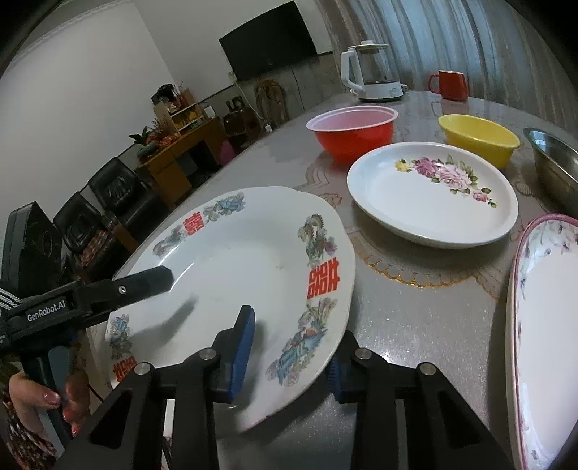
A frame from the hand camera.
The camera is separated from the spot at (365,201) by 157 mm.
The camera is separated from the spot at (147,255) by 188 mm.
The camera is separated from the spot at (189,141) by 2288 mm.
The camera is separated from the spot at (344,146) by 242 mm.
